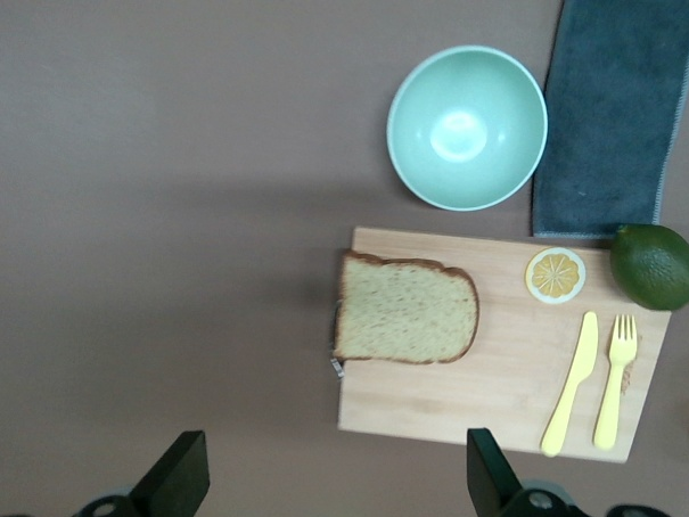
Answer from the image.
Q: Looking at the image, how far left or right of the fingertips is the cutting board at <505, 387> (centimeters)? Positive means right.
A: 16.3
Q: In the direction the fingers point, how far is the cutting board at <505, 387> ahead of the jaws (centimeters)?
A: 30.1
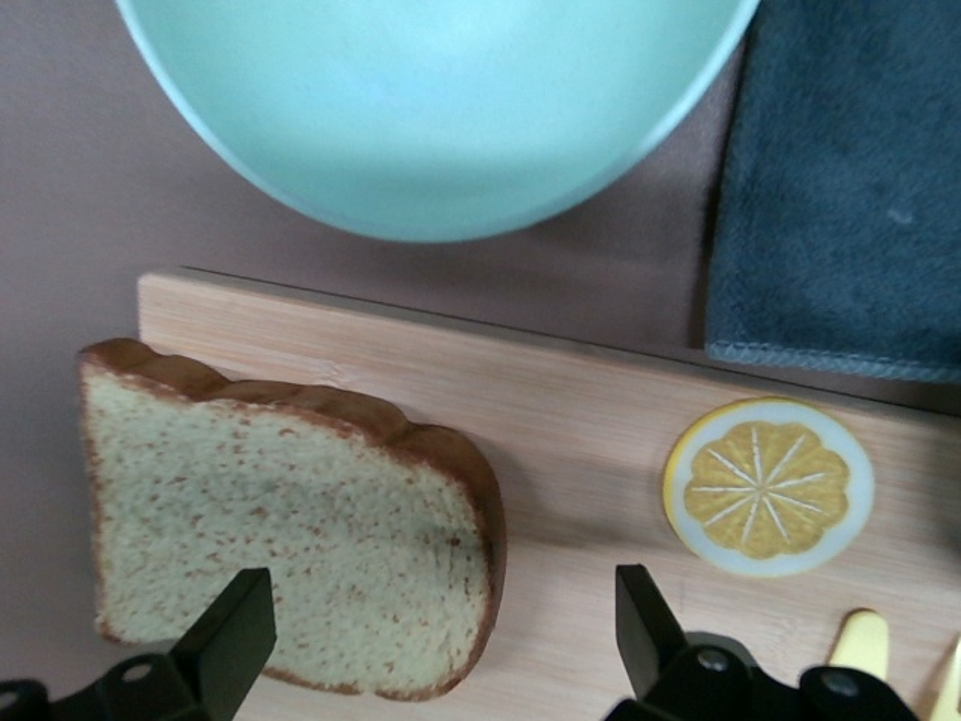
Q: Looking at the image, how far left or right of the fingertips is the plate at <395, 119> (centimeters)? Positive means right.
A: -1.2
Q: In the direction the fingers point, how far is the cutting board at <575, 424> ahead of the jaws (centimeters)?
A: 1.7
